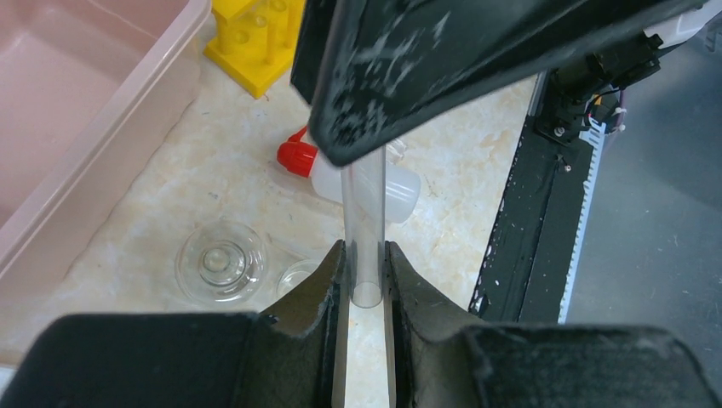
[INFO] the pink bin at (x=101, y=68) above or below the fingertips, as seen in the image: above
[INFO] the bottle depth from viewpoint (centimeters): 36.8
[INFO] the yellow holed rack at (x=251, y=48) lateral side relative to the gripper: left
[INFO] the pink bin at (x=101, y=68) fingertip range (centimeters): 38.4
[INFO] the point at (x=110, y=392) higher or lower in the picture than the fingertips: lower
